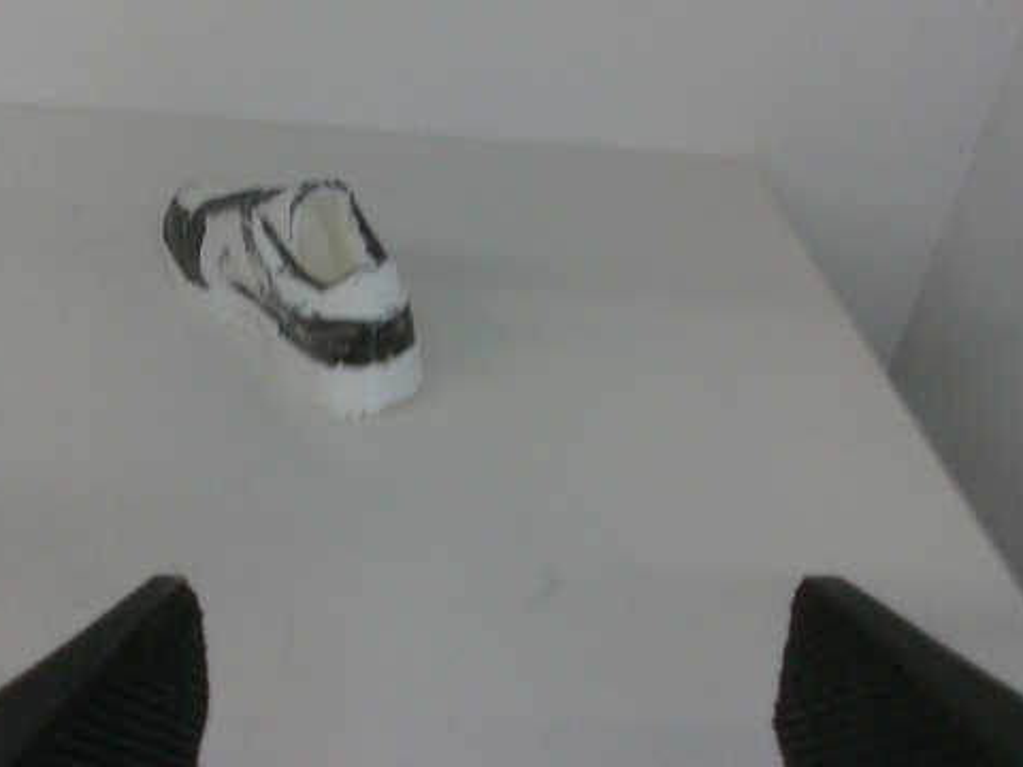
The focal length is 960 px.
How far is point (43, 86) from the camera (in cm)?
60.2
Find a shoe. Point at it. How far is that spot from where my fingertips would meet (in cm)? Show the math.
Where the fingertips would meet: at (501, 638), depth ≈ 11.9 cm
Shoe: at (301, 288), depth ≈ 35.7 cm
Ahead = object depth - fingertip depth = 35.7 - 11.9 = 23.8 cm
Right of the fingertips ≈ -6.1 cm
Down from the fingertips ≈ -6.6 cm
Straight-line distance = √(ahead² + right² + down²) = √(23.8² + (-6.1)² + (-6.6)²) = 25.4 cm
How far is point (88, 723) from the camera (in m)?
0.08
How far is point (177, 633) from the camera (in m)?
0.11
